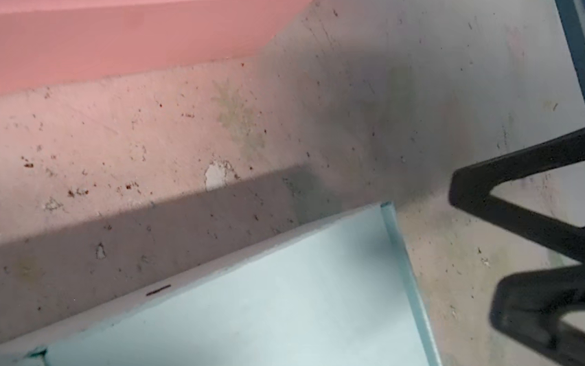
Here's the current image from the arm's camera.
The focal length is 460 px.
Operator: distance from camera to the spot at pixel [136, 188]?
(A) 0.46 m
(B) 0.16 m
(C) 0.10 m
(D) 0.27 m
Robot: B
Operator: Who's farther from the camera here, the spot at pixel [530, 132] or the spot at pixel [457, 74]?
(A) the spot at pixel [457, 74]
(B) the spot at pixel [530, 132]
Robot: B
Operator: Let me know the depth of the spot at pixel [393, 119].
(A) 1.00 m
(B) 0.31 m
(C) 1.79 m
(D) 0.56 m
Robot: B
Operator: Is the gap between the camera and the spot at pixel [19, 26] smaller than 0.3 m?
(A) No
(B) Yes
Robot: B
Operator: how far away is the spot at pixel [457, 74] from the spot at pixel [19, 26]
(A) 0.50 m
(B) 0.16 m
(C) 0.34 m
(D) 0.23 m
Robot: C
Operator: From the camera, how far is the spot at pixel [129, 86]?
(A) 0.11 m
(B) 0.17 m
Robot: B
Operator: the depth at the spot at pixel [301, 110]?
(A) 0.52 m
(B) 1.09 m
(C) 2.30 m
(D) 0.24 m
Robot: D
